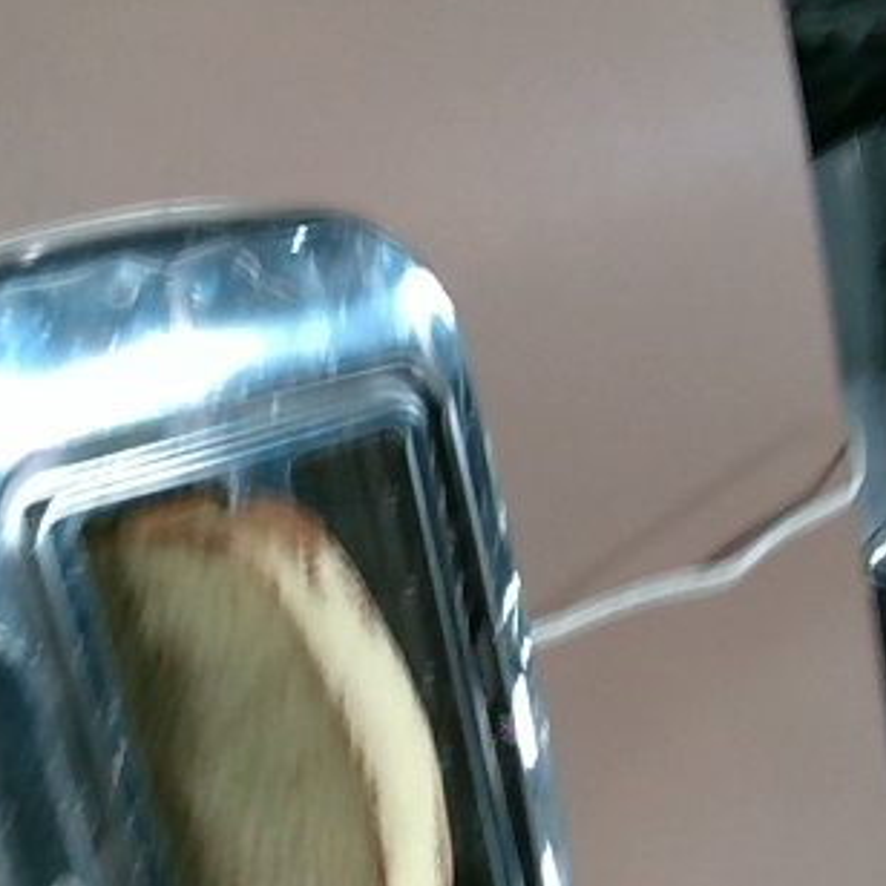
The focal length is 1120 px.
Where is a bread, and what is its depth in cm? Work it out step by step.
Location: (274, 732)
Endpoints: (153, 774), (417, 695)
Size in the image = sqrt((417 - 153)**2 + (774 - 695)**2) = 276 px
Real size ~ 5.8 cm
Depth = focal length * real size / size in the image = 1120 * 5.8 / 276 = 23.5 cm
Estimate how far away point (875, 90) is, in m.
1.35
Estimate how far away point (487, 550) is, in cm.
29.3
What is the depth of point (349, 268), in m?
0.26
